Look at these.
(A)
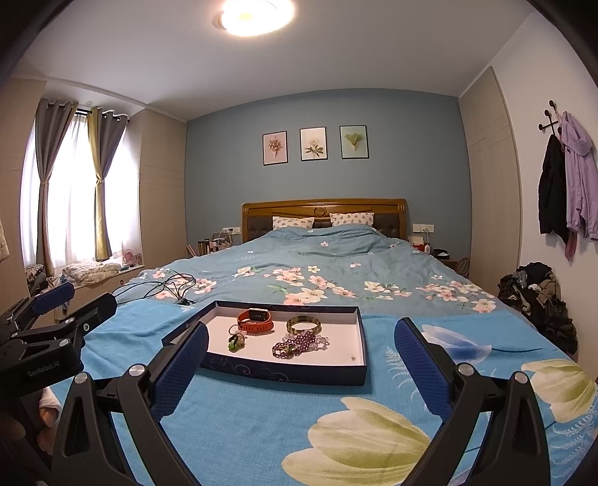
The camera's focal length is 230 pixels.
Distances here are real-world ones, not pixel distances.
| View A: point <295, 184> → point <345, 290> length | 186.9cm |
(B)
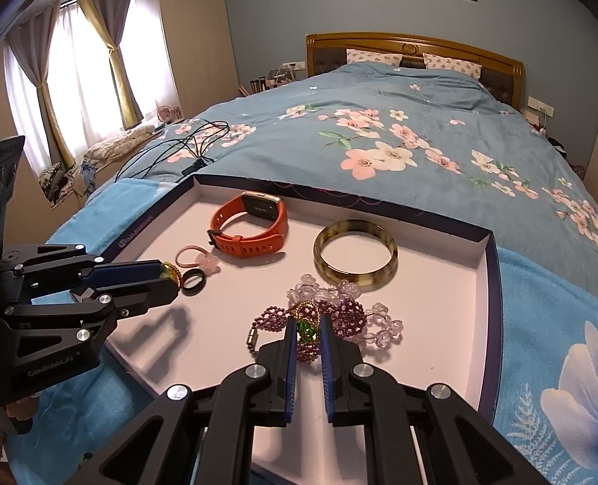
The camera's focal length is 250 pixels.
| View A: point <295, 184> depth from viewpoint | 245.7cm |
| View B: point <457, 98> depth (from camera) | 103.7cm |
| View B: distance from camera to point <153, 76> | 180.4cm |
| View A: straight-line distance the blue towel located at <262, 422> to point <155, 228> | 276.6cm |
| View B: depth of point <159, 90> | 192.2cm |
